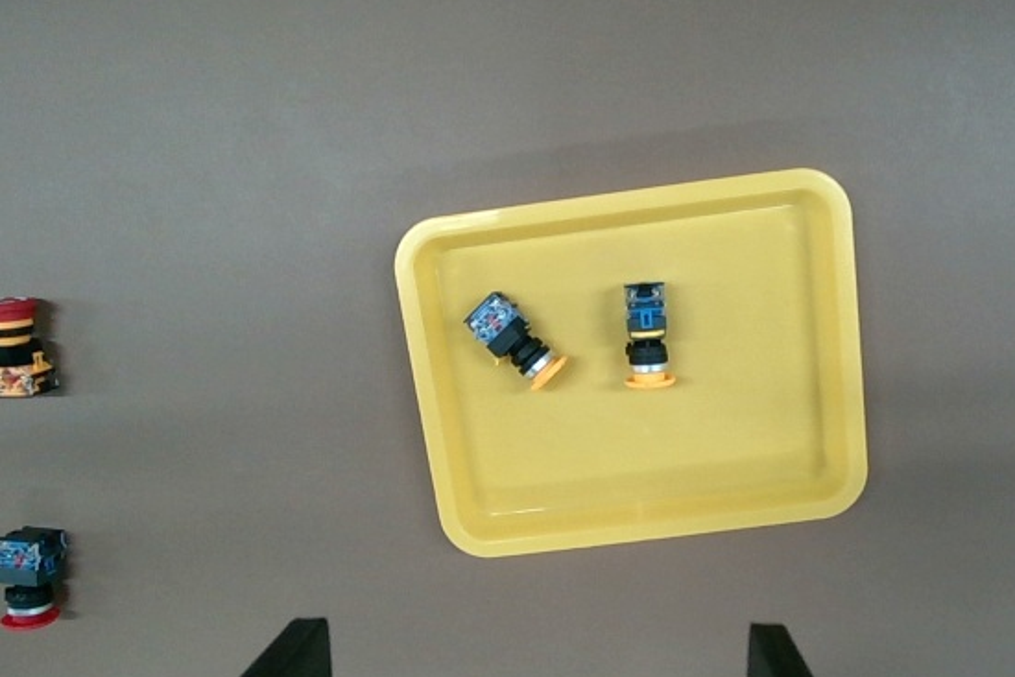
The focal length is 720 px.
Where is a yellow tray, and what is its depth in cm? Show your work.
Pixel: (580, 462)
Edges: (417, 395), (859, 336)
Size in the image = sqrt((859 - 417)**2 + (395 - 336)**2) = 446 px
Physical size ~ 33.3 cm
Distance from the camera = focal length * physical size / size in the image = 720 * 33.3 / 446 = 53.8 cm
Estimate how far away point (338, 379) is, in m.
0.568
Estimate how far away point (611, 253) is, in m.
0.543
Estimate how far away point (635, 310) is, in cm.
51.6
